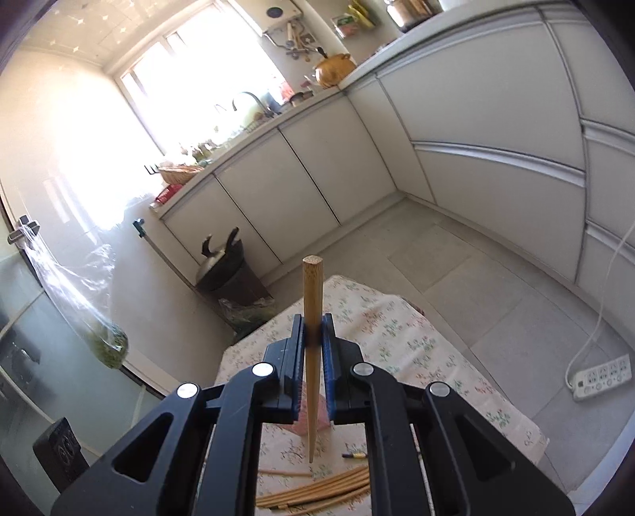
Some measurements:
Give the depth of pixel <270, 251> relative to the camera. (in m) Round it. 1.37m
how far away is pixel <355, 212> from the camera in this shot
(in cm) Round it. 137cm
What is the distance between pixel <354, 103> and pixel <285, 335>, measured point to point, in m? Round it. 1.13m
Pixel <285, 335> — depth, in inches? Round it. 24in
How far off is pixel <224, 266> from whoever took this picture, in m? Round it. 1.04m
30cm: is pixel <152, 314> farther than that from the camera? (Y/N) Y
